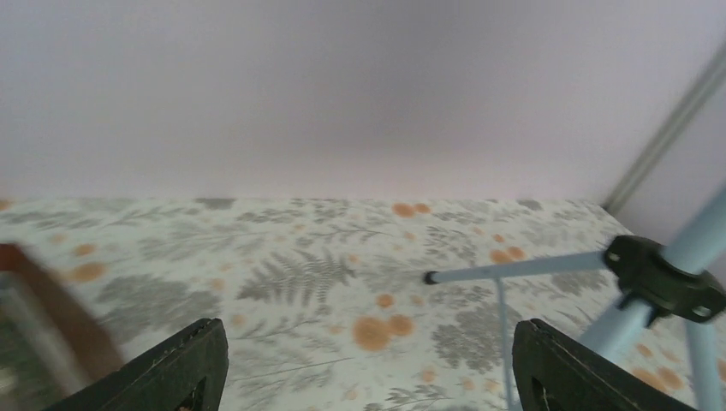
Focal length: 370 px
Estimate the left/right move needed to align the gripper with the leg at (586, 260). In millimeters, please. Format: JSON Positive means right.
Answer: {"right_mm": 154}
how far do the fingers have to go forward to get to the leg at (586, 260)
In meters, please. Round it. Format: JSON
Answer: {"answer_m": 0.15}
